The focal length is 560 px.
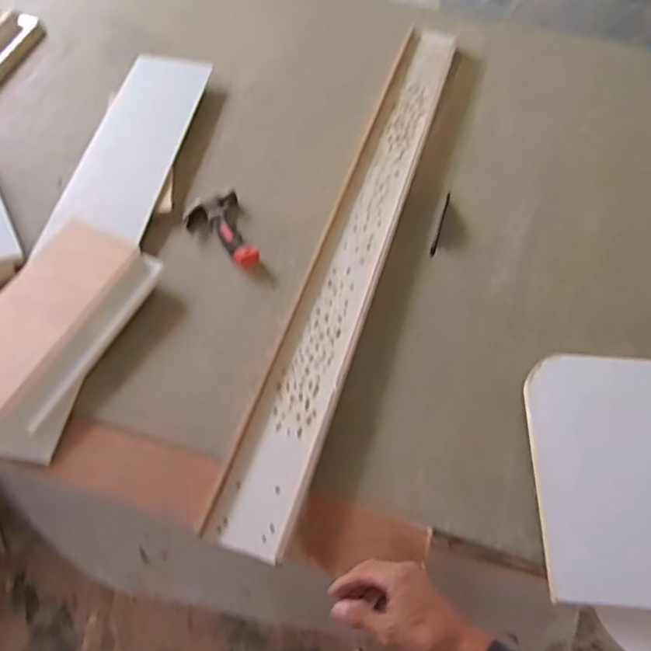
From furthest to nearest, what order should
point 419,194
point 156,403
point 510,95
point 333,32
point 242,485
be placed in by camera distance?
point 333,32 → point 510,95 → point 419,194 → point 156,403 → point 242,485

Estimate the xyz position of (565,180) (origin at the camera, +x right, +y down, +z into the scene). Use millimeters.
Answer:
(455, -275, 1067)

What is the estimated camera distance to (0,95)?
110.0cm

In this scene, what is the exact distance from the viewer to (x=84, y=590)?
135.8cm

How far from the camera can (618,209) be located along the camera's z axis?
39.92 inches

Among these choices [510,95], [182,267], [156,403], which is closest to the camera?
[156,403]

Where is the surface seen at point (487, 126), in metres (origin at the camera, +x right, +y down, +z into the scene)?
(0.326, -0.401, 1.130)

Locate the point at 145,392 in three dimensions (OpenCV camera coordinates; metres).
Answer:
(-0.253, 0.095, 0.792)

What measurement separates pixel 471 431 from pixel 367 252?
329 mm

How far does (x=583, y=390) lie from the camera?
0.789 metres

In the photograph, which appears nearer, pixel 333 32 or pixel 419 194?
pixel 419 194

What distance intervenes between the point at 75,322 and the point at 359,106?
2.178 ft

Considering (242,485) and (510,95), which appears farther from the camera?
(510,95)

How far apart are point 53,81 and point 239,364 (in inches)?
30.70

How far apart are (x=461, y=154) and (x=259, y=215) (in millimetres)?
412

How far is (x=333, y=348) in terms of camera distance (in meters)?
0.818

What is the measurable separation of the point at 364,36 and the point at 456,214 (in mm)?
544

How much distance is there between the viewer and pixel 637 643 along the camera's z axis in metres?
0.627

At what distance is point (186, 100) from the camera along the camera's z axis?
3.469 feet

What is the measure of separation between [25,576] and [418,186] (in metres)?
1.297

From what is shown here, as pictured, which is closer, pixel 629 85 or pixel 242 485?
pixel 242 485

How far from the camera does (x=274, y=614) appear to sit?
123.3 centimetres

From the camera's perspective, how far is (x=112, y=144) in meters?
0.990
